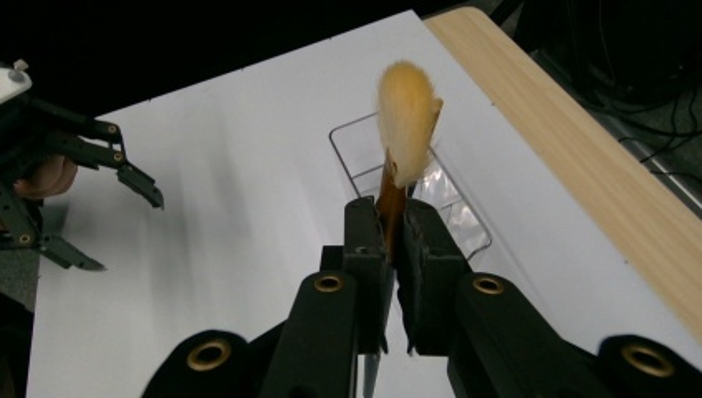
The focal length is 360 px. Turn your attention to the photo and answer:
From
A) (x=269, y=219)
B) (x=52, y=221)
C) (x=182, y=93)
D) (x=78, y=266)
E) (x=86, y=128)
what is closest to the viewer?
(x=78, y=266)

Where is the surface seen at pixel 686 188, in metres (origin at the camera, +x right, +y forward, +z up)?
(1.041, 1.109, 0.034)

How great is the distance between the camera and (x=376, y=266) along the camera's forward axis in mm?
76

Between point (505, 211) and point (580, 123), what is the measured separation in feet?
0.548

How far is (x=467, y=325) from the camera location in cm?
6.5

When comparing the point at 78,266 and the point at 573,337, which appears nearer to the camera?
the point at 78,266

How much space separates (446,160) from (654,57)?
1.249 metres

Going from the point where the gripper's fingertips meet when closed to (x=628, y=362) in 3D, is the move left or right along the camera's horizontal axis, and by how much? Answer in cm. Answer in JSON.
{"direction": "right", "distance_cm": 3.3}

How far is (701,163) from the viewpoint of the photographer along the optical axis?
3.765 ft

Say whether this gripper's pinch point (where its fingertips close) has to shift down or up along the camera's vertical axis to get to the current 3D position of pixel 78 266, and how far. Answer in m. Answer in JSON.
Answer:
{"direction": "down", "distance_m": 0.038}

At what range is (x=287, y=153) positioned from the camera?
0.396 m

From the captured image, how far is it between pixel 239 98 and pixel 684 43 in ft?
4.458

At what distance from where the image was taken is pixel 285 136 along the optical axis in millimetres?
407

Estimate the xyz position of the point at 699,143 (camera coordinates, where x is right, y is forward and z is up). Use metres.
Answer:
(1.157, 1.187, 0.184)

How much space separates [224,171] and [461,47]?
347mm

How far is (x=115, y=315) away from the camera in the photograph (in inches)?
12.72

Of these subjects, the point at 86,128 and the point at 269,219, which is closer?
the point at 86,128

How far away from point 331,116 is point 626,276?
0.319 meters

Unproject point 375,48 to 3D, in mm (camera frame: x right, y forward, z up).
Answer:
(32, 463, 193)

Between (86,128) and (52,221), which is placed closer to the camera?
(86,128)

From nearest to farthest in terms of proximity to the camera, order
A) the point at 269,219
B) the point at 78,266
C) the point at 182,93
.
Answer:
1. the point at 78,266
2. the point at 269,219
3. the point at 182,93

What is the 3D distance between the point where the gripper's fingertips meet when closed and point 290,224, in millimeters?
248

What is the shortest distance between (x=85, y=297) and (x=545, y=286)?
0.413m

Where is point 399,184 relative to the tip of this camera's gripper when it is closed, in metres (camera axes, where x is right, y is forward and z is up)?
(0.003, -0.027, 0.010)

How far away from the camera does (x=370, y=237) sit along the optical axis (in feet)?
0.271

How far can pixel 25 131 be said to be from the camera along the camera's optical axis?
0.811 ft

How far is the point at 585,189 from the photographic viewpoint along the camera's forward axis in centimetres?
36.4
